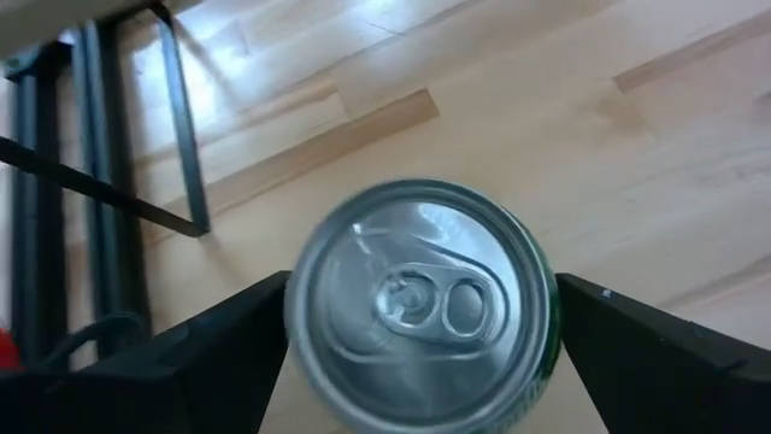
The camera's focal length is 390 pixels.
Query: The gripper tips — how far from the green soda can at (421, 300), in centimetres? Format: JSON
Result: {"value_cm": 2.9}
